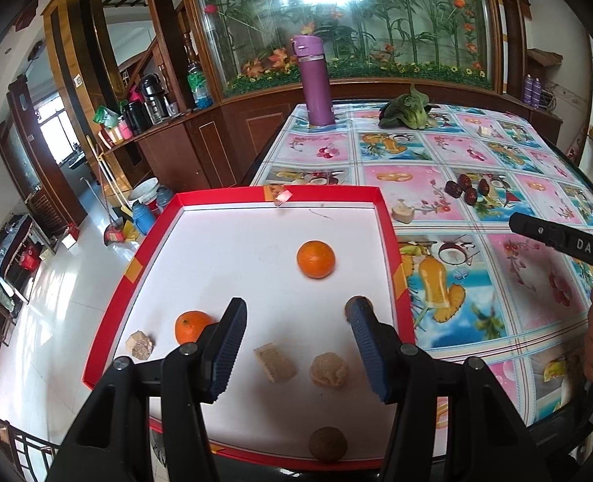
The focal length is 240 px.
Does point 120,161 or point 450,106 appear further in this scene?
point 120,161

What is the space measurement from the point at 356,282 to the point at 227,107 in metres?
1.42

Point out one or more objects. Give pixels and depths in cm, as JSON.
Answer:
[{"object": "red tray", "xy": [390, 236], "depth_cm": 21.0}]

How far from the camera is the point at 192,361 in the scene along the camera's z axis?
0.07 meters

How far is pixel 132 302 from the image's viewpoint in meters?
0.21

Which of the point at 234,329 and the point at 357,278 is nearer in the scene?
the point at 234,329

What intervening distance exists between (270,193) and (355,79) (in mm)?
1205

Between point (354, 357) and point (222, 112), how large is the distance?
149.5 cm

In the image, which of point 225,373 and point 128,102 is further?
point 128,102

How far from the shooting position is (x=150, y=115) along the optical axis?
125.5cm

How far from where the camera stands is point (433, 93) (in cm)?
100.8

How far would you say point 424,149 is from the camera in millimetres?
366

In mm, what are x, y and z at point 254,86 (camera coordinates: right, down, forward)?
(-245, -906, 1179)

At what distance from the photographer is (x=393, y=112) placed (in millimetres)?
415

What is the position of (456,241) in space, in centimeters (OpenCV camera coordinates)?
(17.4, 0.0, 21.8)

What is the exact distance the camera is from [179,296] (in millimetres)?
210

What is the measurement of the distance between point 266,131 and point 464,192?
129.8 centimetres

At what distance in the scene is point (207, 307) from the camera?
7.82 inches
